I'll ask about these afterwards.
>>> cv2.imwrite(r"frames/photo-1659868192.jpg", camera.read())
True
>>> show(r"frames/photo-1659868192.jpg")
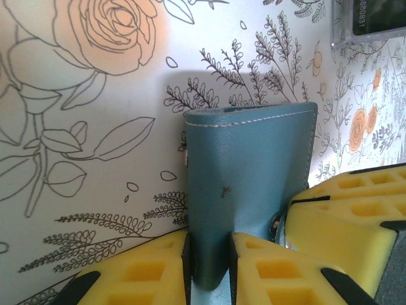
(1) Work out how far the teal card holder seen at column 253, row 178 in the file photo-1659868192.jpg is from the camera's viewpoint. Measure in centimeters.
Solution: 9 cm.
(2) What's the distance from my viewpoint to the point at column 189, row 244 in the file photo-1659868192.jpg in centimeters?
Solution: 8 cm.
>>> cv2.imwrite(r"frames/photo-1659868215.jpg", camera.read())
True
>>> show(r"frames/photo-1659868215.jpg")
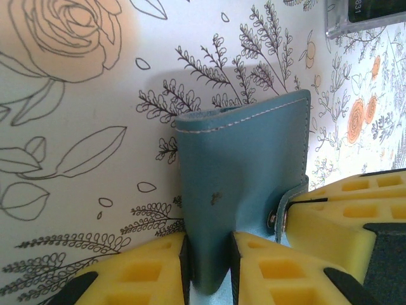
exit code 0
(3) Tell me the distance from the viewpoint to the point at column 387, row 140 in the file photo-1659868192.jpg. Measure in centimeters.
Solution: 31 cm.
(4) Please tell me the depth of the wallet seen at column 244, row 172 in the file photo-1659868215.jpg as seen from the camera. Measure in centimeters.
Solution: That's 9 cm.
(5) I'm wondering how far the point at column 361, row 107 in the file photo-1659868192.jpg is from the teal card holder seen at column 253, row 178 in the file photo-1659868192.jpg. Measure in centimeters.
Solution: Straight line: 18 cm.
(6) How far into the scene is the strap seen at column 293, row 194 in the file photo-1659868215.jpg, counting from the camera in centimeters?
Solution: About 11 cm.
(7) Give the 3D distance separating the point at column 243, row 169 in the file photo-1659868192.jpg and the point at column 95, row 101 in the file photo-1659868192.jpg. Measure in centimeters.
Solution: Roughly 5 cm.
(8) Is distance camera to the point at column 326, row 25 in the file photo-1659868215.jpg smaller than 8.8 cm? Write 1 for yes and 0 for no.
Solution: 0
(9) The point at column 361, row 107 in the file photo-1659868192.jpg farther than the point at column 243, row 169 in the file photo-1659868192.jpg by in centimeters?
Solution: The point at column 361, row 107 in the file photo-1659868192.jpg is 13 cm farther back.
